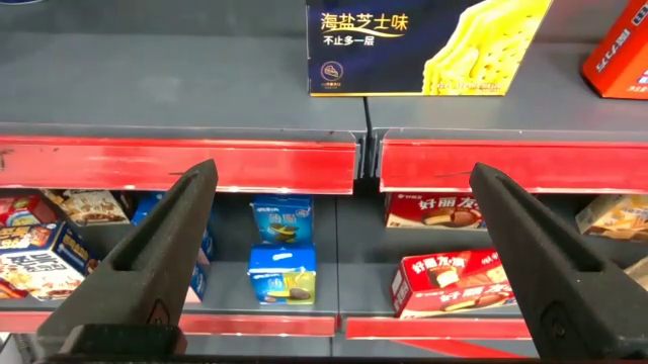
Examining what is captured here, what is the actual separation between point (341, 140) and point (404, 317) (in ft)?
1.396

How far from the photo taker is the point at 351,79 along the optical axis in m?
0.260

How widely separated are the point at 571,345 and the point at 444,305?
495mm

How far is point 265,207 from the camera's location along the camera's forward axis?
21.29 inches

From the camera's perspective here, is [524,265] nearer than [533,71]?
Yes

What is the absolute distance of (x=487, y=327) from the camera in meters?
0.562

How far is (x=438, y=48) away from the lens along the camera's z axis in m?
0.239

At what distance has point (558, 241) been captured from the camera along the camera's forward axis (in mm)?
86

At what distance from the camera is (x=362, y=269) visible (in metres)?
0.607

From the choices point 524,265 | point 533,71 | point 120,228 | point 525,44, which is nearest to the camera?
point 524,265

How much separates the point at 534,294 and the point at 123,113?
0.286 m

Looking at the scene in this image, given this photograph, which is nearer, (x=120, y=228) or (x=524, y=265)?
(x=524, y=265)

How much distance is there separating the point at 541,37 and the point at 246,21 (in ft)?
1.010

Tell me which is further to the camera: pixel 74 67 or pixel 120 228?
pixel 120 228

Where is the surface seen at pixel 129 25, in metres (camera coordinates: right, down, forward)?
(-0.208, -0.168, 0.350)

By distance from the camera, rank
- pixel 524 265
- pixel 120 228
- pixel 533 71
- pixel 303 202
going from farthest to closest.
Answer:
pixel 120 228 > pixel 303 202 > pixel 533 71 > pixel 524 265

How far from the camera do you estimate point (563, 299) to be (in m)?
0.076

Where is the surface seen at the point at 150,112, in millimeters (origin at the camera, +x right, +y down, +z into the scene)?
(-136, -55, 259)

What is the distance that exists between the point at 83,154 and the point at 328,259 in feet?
1.469

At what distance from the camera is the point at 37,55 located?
311 millimetres

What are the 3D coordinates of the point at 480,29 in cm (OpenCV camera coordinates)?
(10.9, -10.6, 22.8)

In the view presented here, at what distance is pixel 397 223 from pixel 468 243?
14.1 cm

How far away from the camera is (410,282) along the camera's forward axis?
0.488 m
